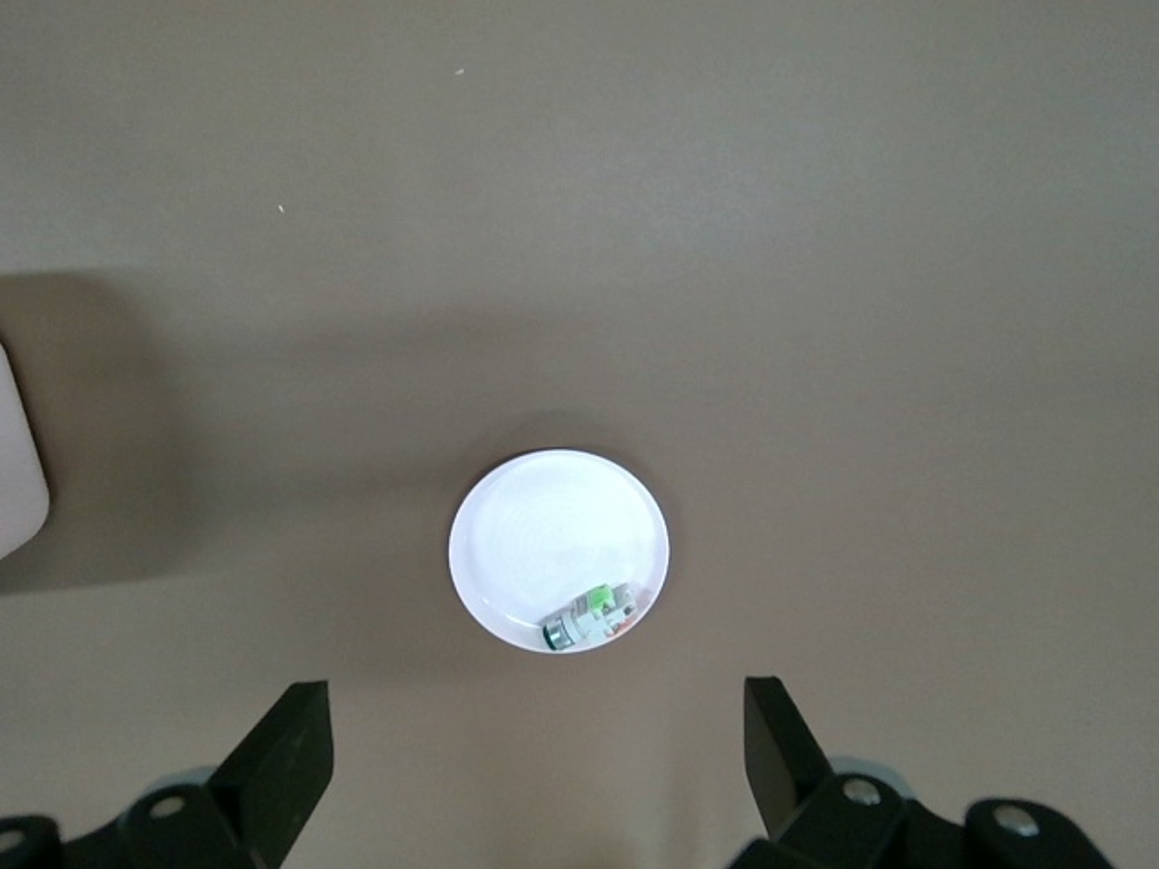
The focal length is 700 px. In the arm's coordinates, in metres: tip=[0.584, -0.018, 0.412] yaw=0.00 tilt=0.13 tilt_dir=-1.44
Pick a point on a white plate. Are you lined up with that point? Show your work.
White plate: pixel (556, 524)
Where the gripper would land: (555, 386)
Error right in the image ~ -0.001 m
Error up in the image ~ -0.118 m
Image right, in the arm's axes = (cos(yaw), sin(yaw)) = (cos(0.00), sin(0.00)) = (1.000, 0.000)
Image up, in the arm's axes = (-sin(yaw), cos(yaw)) = (0.000, 1.000)
Move = error right * image right + error up * image up = -0.001 * (1.000, 0.000) + (-0.118) * (0.000, 1.000) = (-0.001, -0.118) m
Goal = tip + move = (0.584, -0.018) + (-0.001, -0.118) = (0.583, -0.136) m
Distance to move = sqrt((-0.001)**2 + (-0.118)**2) = 0.118 m
Lined up (within 0.02 m)? 0.118 >= 0.02, so no
